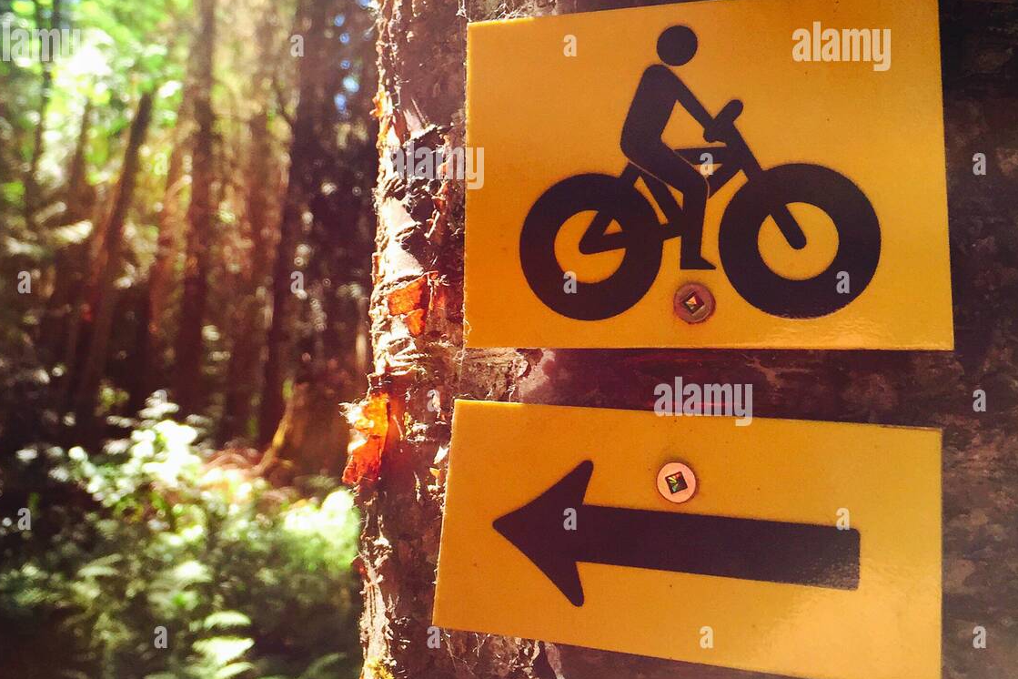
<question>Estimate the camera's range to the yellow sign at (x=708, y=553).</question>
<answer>0.294 m</answer>
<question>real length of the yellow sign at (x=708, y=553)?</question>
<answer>0.125 m</answer>
